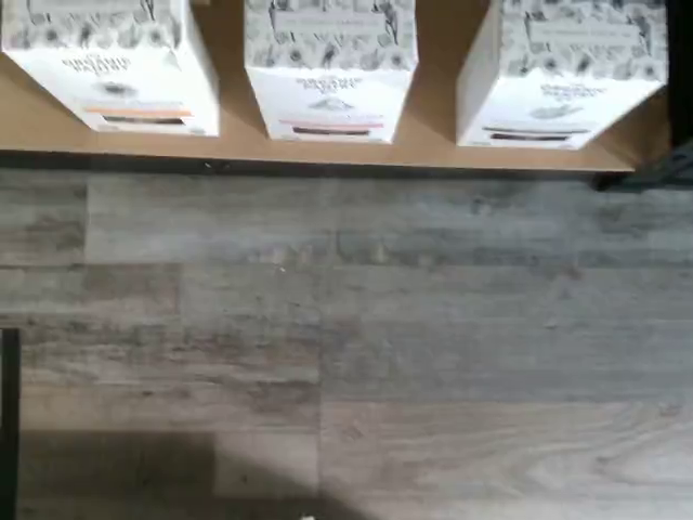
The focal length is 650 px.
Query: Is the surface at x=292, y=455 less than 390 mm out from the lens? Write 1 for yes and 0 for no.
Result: 0
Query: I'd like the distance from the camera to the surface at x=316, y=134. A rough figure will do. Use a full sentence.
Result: The surface at x=316, y=134 is at a depth of 616 mm.
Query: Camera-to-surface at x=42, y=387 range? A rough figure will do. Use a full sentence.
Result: The image puts the surface at x=42, y=387 at a depth of 679 mm.
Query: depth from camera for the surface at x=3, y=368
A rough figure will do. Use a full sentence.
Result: In camera coordinates, the surface at x=3, y=368 has a depth of 678 mm.
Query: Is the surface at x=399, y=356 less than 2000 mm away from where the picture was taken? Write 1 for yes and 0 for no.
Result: 1
